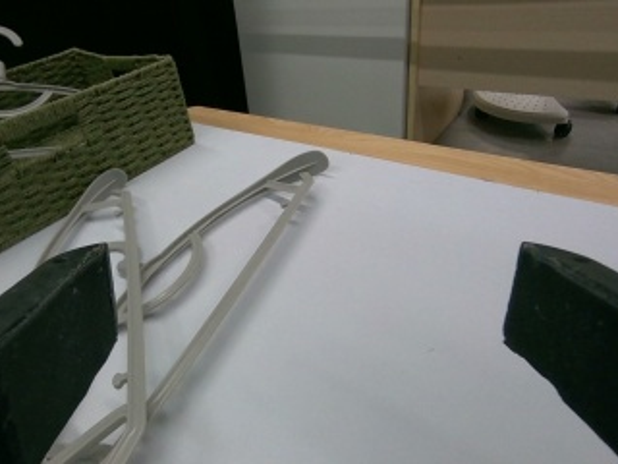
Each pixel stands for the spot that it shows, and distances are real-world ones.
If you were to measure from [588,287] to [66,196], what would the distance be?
498 millimetres

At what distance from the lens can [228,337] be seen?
0.300 metres

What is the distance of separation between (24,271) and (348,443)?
343 mm

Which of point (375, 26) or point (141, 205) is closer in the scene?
point (141, 205)

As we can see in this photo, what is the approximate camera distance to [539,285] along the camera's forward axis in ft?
0.294

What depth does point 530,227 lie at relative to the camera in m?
0.371

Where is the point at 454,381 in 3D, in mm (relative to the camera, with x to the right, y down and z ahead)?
(87, 90, 260)

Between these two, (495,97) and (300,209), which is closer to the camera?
(300,209)

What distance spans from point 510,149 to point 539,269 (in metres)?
1.795

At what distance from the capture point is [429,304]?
0.311 metres

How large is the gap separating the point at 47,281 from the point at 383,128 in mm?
1637

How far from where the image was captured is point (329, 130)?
61.6cm

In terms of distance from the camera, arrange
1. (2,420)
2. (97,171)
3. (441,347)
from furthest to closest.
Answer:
(97,171) → (441,347) → (2,420)

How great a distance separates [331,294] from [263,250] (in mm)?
68

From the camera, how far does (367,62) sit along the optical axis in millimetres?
1514

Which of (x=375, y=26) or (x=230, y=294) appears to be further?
(x=375, y=26)

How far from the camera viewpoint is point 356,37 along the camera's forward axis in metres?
1.486

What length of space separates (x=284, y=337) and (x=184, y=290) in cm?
10.1

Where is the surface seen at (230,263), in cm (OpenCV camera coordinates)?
(-7.0, 2.8, 36.7)

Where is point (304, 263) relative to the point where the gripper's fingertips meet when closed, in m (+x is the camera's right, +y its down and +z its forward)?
(-0.004, 0.021, 0.246)

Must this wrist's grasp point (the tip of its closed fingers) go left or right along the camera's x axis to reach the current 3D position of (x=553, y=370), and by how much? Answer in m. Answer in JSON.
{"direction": "right", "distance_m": 0.050}

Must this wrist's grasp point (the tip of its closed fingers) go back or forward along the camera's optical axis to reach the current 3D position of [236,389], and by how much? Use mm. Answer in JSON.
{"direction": "forward", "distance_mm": 153}

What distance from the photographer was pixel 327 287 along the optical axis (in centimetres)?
33.4

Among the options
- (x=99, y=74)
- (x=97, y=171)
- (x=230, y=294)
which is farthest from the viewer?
(x=99, y=74)

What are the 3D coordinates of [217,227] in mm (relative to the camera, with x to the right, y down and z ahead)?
(-92, -5, 414)

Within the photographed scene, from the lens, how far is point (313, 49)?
1584mm

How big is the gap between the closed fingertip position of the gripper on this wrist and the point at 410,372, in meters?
0.186
